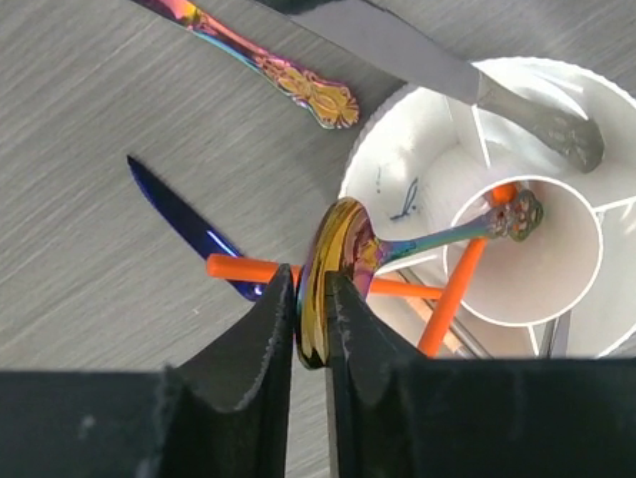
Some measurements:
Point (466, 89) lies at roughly 226 millimeters from the camera.
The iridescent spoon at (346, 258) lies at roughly 153 millimeters from the camera.
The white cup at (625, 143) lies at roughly 246 millimeters from the camera.
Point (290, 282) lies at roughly 135 millimeters from the camera.
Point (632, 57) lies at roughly 302 millimeters from the camera.
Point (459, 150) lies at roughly 279 millimeters from the camera.
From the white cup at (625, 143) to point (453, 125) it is 80 millimeters.
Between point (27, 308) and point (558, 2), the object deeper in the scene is point (27, 308).
